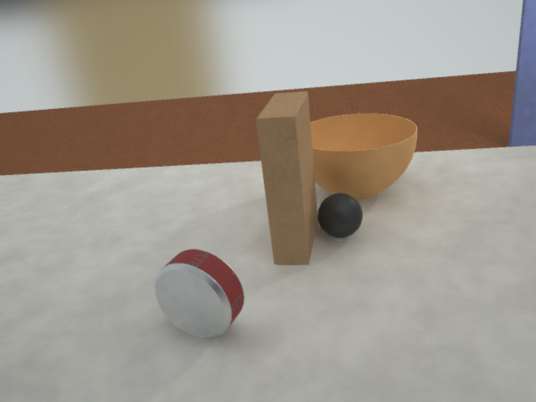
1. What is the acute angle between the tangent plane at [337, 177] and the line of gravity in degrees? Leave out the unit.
20
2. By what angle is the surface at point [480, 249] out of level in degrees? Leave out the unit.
0
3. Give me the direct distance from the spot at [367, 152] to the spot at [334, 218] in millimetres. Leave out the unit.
103
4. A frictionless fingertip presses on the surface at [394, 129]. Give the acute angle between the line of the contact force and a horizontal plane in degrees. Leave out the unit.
7
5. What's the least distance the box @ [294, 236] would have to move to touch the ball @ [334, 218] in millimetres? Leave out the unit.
5
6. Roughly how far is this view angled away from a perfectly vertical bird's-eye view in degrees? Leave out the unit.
65
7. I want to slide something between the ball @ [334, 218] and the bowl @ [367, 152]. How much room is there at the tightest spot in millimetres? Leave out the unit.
34
